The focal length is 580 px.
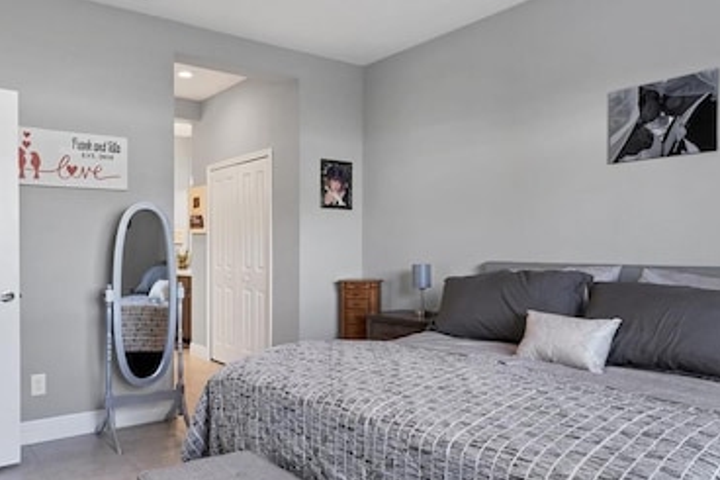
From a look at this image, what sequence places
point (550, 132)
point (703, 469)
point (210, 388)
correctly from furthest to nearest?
point (550, 132) > point (210, 388) > point (703, 469)

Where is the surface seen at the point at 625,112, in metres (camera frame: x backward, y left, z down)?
(-3.43, -1.44, -0.69)

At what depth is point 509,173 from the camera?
3988 mm

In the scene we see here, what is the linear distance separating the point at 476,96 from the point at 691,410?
112 inches

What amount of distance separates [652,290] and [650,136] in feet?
3.24

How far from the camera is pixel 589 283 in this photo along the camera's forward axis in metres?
3.25

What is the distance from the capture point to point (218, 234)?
5967 millimetres

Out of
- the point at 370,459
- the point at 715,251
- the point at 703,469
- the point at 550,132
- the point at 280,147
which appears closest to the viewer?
the point at 703,469

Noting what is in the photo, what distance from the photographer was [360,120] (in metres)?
5.13

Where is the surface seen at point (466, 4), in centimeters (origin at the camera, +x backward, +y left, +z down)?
(-392, -66, -151)

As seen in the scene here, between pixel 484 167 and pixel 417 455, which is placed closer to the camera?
pixel 417 455

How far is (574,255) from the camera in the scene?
364 centimetres

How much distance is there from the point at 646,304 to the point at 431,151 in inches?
85.5

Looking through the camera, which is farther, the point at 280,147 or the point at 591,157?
the point at 280,147

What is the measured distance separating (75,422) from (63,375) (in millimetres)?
313

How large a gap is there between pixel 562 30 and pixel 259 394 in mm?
2877

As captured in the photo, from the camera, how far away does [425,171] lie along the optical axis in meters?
4.56

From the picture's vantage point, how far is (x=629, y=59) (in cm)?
343

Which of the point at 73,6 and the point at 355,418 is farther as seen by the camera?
the point at 73,6

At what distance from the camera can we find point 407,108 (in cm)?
473

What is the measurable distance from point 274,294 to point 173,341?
1.35 m

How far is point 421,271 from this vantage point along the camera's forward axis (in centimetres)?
425

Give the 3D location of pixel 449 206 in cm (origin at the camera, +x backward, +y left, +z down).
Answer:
(-437, -62, -24)
